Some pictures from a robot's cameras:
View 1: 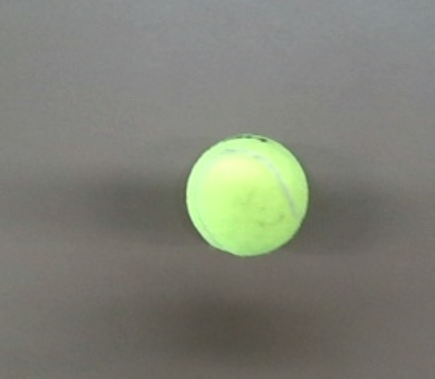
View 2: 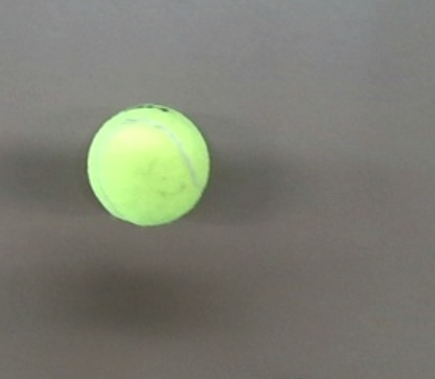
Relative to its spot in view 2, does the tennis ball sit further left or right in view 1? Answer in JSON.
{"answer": "right"}
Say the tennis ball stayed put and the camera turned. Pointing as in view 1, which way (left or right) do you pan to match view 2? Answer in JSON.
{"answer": "right"}
